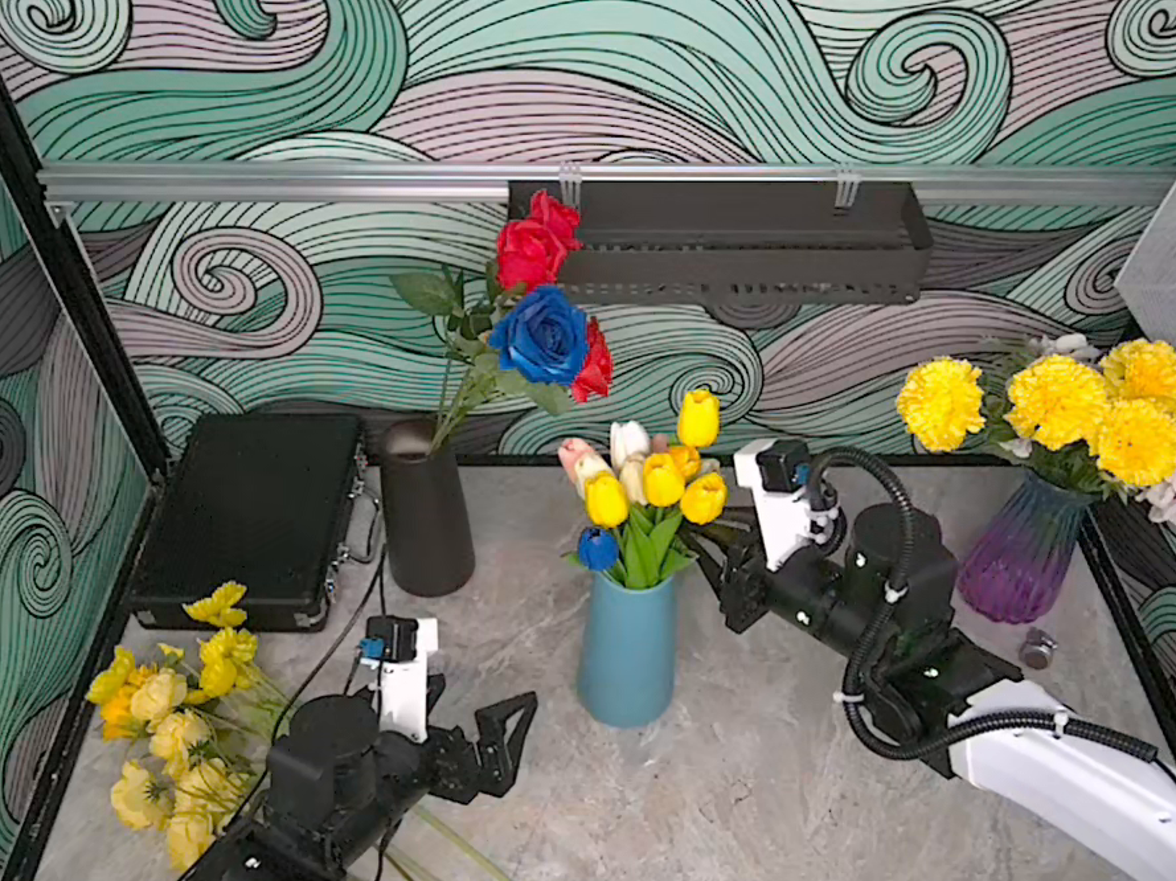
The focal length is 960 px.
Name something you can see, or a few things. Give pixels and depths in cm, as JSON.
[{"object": "teal ceramic vase", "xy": [629, 630], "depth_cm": 87.3}, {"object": "black cylindrical vase", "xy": [422, 480], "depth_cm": 98.0}, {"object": "blue rose", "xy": [544, 337], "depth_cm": 70.4}]
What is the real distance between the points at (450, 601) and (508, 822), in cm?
27.8
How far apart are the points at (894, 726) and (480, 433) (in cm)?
74.6
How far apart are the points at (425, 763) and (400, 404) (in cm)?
63.3
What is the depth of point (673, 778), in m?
0.955
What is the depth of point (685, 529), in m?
0.780
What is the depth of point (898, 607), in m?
0.629
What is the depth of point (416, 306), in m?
0.806
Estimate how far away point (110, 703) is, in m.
0.935
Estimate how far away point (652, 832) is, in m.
0.920
